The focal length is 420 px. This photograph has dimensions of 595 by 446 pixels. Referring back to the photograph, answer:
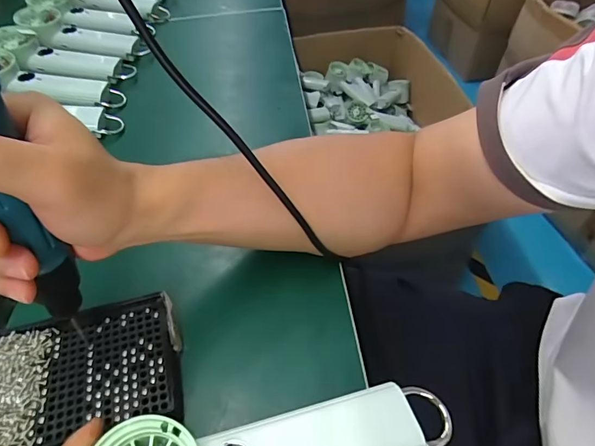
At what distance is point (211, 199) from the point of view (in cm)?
25.4

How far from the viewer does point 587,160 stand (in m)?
0.253

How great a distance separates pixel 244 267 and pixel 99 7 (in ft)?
1.873

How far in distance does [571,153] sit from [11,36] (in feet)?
2.102

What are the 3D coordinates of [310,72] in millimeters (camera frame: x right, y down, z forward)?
(39, -479, 1323)

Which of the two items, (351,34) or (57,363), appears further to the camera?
(351,34)

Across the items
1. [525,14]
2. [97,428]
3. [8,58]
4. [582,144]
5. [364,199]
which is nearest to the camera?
[97,428]

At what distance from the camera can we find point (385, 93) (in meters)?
1.296

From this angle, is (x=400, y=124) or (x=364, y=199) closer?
(x=364, y=199)

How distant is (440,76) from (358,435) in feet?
4.157

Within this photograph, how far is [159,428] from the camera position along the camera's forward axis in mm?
220

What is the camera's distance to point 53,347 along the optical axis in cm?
28.7

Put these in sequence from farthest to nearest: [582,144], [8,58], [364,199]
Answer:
[8,58]
[364,199]
[582,144]

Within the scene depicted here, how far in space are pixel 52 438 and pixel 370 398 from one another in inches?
7.61

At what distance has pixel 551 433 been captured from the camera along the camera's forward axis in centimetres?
33.3

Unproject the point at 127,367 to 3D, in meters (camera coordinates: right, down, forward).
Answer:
(-0.117, 0.099, 0.281)

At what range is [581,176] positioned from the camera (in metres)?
0.259

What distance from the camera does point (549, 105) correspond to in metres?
0.261

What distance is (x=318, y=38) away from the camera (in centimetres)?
130.3

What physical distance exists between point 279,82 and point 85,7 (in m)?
0.373

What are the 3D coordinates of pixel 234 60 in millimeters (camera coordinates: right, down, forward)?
(-90, -234, 585)

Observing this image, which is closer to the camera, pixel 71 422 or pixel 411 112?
pixel 71 422

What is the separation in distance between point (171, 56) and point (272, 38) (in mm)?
150
